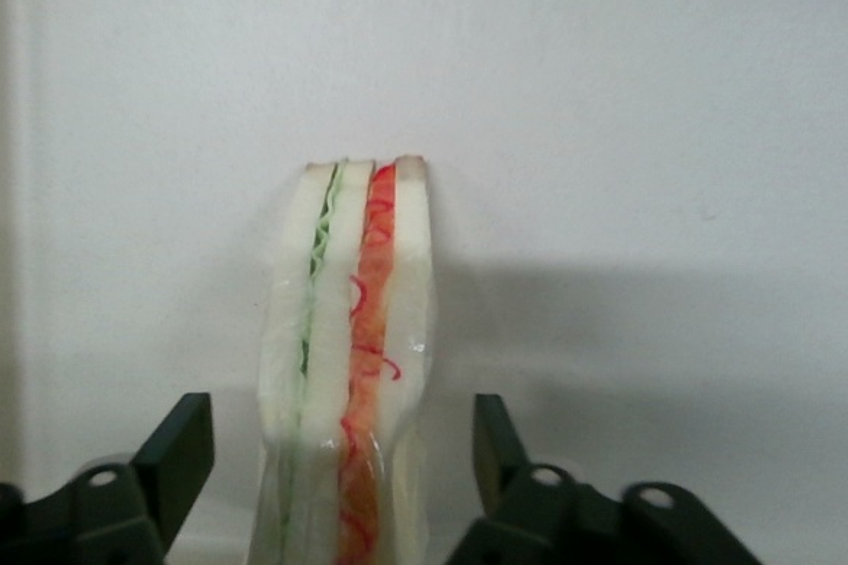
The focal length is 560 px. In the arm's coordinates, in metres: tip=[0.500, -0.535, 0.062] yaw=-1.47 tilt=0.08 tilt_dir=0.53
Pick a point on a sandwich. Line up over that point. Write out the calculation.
Sandwich: at (348, 370)
Going straight down, the gripper lands at: (346, 411)
Error right in the picture: about 0.002 m
Error up in the picture: about 0.015 m
Picture right, in the arm's axes = (cos(yaw), sin(yaw)) = (cos(-1.47), sin(-1.47)) = (0.101, -0.995)
Picture up, in the arm's axes = (-sin(yaw), cos(yaw)) = (0.995, 0.101)
Move = error right * picture right + error up * picture up = 0.002 * (0.101, -0.995) + 0.015 * (0.995, 0.101) = (0.015, 0.000) m
New position = tip + move = (0.500, -0.535) + (0.015, 0.000) = (0.515, -0.535) m
Length of the move = sqrt(0.015^2 + 0.000^2) = 0.015 m
Lined up before moving (within 0.02 m)? 0.015 < 0.02, so yes
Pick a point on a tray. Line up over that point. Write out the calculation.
Tray: at (616, 94)
Going straight down, the gripper lands at: (346, 411)
Error right in the picture: about 0.097 m
Error up in the picture: about 0.098 m
Picture right, in the arm's axes = (cos(yaw), sin(yaw)) = (cos(-1.47), sin(-1.47)) = (0.101, -0.995)
Picture up, in the arm's axes = (-sin(yaw), cos(yaw)) = (0.995, 0.101)
Move = error right * picture right + error up * picture up = 0.097 * (0.101, -0.995) + 0.098 * (0.995, 0.101) = (0.107, -0.087) m
New position = tip + move = (0.500, -0.535) + (0.107, -0.087) = (0.607, -0.622) m
Length of the move = sqrt(0.107^2 + (-0.087)^2) = 0.138 m
Lined up before moving (within 0.02 m)? 0.138 >= 0.02, so no
